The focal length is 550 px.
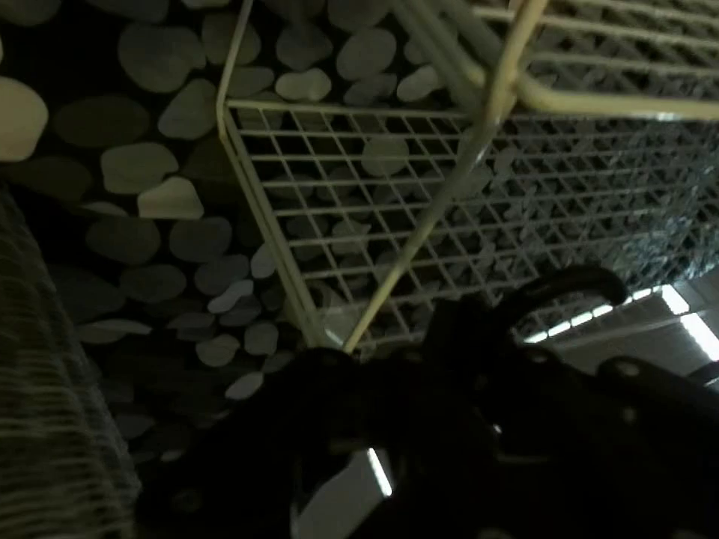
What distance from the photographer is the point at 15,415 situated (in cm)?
23.5

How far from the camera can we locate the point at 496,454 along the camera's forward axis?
90mm

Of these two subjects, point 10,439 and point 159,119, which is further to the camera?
point 159,119

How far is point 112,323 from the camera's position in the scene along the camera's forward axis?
51.5 cm

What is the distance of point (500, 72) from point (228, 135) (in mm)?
289

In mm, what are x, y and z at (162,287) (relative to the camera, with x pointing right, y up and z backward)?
(-181, -16, -504)

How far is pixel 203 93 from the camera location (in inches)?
14.68

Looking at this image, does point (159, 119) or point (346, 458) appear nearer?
point (346, 458)

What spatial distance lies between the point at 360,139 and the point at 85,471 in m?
0.321

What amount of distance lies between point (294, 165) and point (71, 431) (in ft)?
0.851

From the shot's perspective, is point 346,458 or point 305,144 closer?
point 346,458

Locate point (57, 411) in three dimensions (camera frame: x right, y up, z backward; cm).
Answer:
(-14.1, -6.6, -25.4)

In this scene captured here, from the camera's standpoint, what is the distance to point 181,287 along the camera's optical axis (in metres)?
0.518

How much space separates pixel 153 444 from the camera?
0.728 metres

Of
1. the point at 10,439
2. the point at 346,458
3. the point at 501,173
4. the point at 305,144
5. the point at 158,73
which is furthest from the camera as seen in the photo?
the point at 501,173

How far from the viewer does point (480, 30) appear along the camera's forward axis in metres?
0.163

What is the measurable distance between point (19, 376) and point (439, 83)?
36.4cm

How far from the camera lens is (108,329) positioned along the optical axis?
52.1 cm

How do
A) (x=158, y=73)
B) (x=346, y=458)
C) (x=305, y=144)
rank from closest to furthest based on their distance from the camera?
(x=346, y=458), (x=158, y=73), (x=305, y=144)

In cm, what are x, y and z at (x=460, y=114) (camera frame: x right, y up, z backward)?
(9.1, 14.2, -50.2)

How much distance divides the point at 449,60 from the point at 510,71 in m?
0.023

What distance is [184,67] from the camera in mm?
350

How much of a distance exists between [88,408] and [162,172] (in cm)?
19.2
